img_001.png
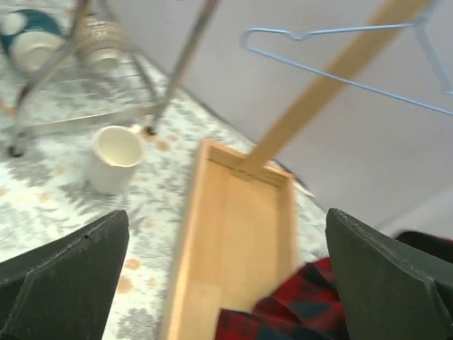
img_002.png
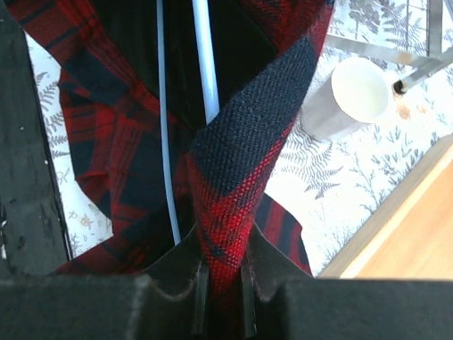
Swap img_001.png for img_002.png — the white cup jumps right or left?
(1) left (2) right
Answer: (2) right
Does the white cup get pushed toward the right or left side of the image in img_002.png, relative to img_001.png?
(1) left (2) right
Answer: (2) right
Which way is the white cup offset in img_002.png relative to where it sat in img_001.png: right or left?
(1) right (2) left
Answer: (1) right
